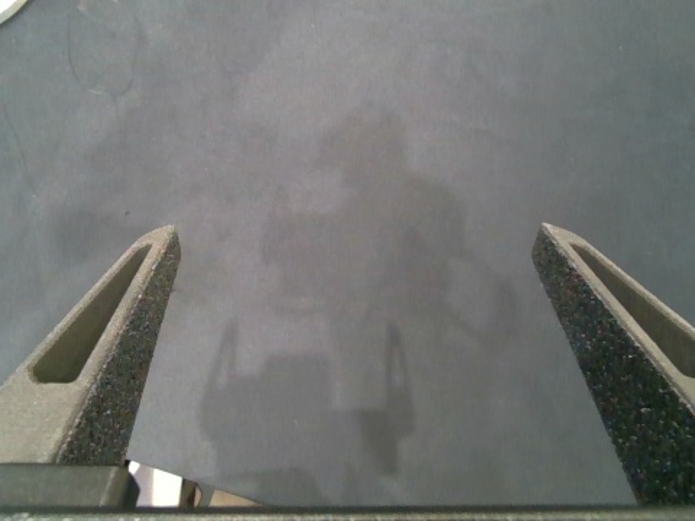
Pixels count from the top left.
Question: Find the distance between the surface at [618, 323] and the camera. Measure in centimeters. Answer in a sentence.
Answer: The estimated depth of the surface at [618, 323] from the camera is 9.3 cm.

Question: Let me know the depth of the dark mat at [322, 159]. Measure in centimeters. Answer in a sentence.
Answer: The dark mat at [322, 159] has a depth from the camera of 31.6 cm.

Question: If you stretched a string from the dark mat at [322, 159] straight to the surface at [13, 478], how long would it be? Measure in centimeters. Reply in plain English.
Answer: Straight-line distance, the dark mat at [322, 159] to the surface at [13, 478]: 27.6 cm.

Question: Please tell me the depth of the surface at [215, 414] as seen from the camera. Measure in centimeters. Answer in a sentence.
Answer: From the viewpoint of this photo, the surface at [215, 414] is 27.9 cm away.

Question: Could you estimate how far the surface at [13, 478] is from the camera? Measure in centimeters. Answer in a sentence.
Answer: From the lens, the surface at [13, 478] is about 5.8 cm away.

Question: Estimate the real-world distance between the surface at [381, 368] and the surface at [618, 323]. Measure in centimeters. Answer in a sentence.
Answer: As the crow flies, the surface at [381, 368] to the surface at [618, 323] is 21.4 cm.

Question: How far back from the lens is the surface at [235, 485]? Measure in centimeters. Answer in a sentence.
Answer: The surface at [235, 485] appears at a camera distance of 27.4 cm.

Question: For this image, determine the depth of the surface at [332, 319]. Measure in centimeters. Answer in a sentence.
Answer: Along the camera's viewing axis, the surface at [332, 319] is 29.9 cm out.

